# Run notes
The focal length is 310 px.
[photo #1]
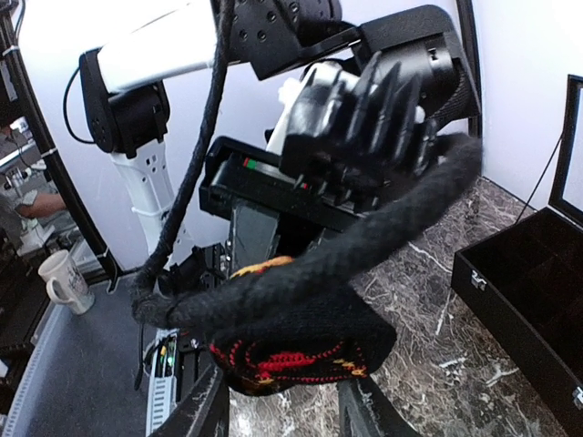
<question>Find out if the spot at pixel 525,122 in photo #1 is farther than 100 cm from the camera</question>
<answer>No.</answer>
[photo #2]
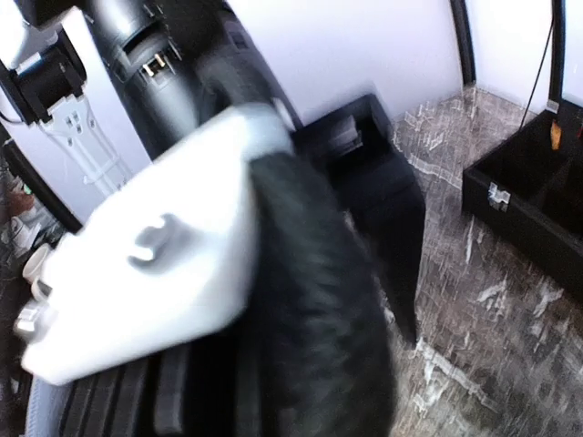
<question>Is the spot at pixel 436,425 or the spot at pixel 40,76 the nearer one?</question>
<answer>The spot at pixel 436,425.</answer>
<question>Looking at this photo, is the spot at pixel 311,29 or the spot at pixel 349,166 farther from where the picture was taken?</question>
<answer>The spot at pixel 311,29.</answer>
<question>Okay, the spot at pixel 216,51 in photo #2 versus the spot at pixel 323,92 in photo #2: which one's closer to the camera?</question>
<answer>The spot at pixel 216,51 in photo #2.</answer>
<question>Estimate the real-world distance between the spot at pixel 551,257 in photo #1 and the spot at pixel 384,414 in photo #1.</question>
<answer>50.9 cm.</answer>
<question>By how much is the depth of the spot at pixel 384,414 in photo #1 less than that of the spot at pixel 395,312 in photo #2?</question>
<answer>3.6 cm.</answer>
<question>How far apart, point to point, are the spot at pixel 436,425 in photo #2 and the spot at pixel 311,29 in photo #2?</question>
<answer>62.2 cm.</answer>
